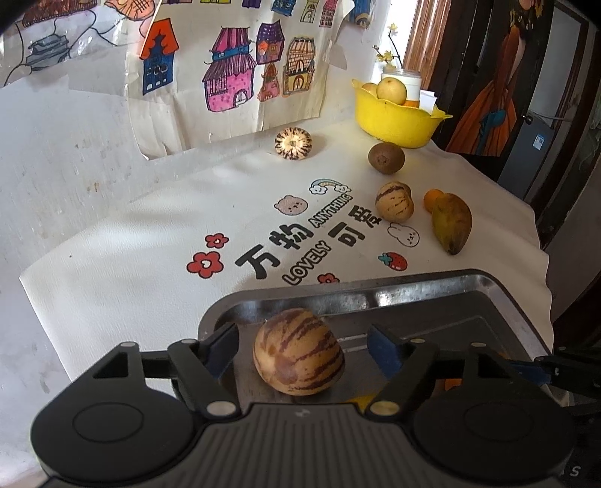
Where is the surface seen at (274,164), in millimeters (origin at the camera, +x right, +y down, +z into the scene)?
(-40, -134, 370)

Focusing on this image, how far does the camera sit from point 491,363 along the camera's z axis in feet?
0.242

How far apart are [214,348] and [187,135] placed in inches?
10.17

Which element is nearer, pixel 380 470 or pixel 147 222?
pixel 380 470

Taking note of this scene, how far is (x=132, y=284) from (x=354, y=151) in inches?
15.82

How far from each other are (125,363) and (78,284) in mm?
165

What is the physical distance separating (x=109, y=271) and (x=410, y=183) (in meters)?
0.417

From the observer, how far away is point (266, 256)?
24.8 centimetres

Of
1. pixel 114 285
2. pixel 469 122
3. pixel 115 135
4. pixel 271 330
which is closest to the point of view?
pixel 271 330

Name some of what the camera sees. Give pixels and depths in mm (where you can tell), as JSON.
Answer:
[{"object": "dark wooden door", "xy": [466, 56], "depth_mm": 567}, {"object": "white wall", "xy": [67, 149]}, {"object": "white cloth", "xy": [131, 262], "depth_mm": 213}]

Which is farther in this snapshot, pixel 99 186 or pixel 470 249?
pixel 470 249

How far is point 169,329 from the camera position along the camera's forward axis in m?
0.181

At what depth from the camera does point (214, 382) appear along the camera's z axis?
0.074 meters

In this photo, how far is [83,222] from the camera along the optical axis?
225 mm

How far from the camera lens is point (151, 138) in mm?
235

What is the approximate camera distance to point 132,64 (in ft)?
0.580

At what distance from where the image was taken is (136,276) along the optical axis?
8.04 inches

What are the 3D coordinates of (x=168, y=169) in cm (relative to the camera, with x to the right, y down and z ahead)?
(-16.0, -10.8, 29.2)
